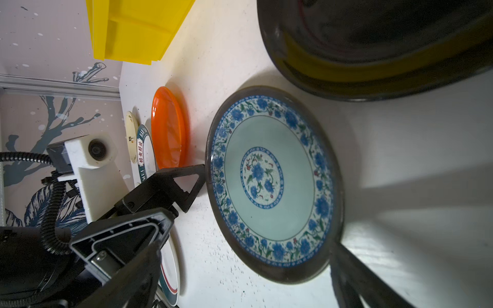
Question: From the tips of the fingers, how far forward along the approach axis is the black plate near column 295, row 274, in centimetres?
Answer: Approx. 1.5 centimetres

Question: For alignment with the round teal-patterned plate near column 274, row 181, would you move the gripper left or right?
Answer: Right

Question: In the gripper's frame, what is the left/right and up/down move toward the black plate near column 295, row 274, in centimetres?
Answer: Right by 3.7 centimetres; down by 4.6 centimetres

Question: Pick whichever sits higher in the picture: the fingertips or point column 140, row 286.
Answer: The fingertips

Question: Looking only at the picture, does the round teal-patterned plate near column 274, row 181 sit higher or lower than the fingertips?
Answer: Higher

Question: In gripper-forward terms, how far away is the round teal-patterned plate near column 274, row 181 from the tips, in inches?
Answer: Approx. 2.4 inches

